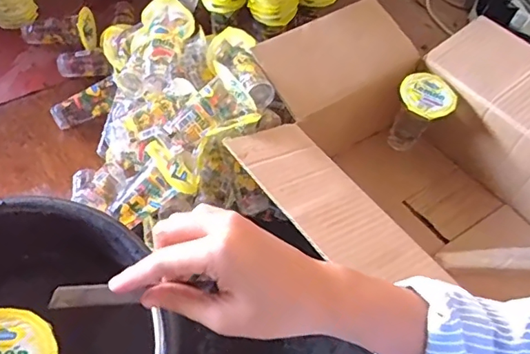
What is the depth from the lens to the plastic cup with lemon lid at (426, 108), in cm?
73.4
